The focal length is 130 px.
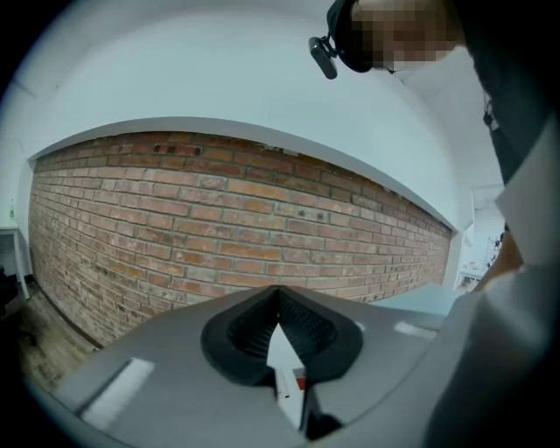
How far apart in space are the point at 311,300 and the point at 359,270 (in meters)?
0.685

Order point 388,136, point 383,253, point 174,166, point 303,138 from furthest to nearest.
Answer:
1. point 383,253
2. point 388,136
3. point 174,166
4. point 303,138

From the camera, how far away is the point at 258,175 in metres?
0.482

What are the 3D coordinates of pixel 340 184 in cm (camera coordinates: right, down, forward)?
(28.4, -17.9, 56.5)

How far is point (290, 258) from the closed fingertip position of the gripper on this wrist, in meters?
0.415

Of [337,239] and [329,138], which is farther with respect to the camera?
[337,239]

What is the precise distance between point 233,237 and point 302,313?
0.431m

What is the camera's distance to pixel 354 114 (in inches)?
16.67

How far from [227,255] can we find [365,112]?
865mm

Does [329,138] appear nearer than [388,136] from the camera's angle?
Yes

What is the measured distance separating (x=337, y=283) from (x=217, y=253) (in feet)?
1.794

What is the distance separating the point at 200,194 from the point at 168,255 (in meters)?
0.267

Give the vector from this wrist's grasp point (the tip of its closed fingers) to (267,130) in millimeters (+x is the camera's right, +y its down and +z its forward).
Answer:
(-45, -341, 252)

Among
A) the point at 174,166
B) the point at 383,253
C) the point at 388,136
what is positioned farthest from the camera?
the point at 383,253

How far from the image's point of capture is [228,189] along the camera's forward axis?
45.9 cm

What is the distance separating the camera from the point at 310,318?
0.220 ft

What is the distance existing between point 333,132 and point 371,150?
0.193 metres

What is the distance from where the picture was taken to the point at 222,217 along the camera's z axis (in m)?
0.456

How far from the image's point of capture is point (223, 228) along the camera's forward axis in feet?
1.498

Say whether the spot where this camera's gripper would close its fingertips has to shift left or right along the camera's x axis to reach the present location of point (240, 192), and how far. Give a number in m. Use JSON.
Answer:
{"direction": "left", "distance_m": 0.151}

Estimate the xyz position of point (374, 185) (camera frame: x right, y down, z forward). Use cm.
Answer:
(52.6, -20.9, 61.9)

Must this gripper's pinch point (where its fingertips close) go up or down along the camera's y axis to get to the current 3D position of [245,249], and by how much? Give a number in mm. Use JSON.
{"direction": "down", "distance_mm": 46}

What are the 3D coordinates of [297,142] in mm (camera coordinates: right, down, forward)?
(60, -271, 401)

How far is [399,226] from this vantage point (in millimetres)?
681

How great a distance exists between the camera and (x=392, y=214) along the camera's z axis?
0.660 m

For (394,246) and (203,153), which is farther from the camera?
(394,246)

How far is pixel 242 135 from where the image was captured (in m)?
0.397
